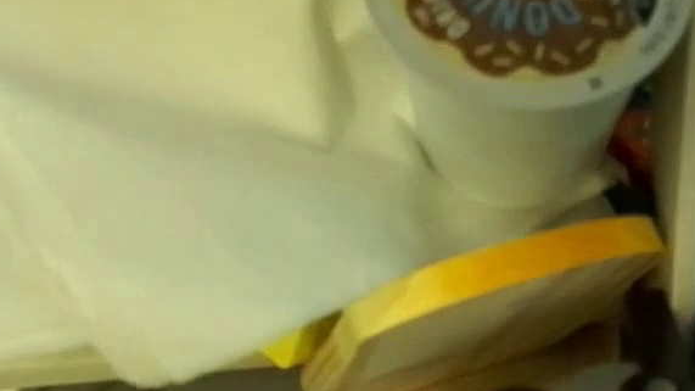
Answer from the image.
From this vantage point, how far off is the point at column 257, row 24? 17.9 centimeters
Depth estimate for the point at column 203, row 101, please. 18.0 centimeters
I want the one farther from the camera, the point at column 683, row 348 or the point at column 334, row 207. the point at column 334, row 207
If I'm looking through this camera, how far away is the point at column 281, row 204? 17.6 centimeters
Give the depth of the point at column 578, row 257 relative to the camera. 15.6 centimeters
